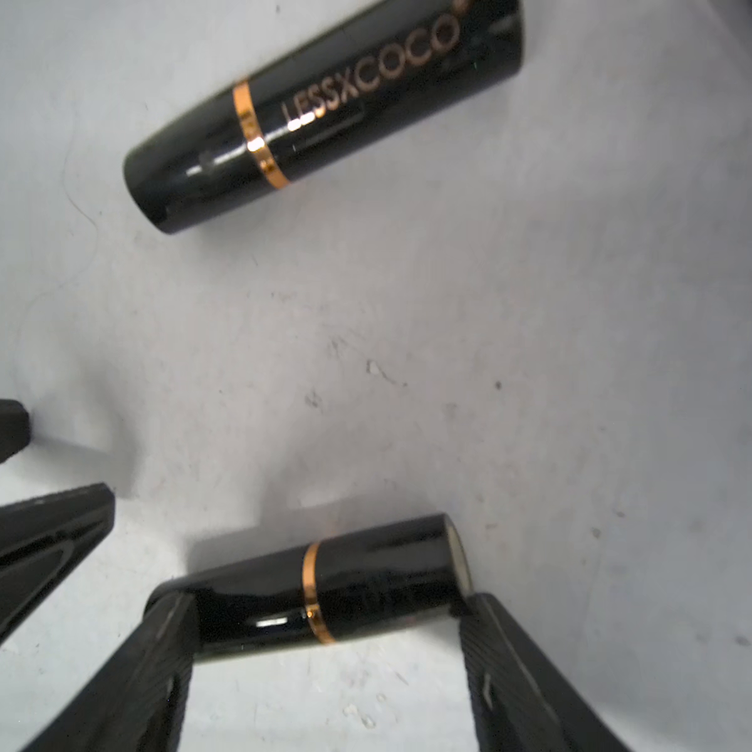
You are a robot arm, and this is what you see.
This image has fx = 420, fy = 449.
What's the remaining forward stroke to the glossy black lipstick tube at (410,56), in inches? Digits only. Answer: 1.2
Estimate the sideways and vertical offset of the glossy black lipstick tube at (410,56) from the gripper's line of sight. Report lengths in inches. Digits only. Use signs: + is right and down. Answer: [0.6, -4.0]
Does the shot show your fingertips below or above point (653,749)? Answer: above
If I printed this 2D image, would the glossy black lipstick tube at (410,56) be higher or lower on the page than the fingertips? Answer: higher
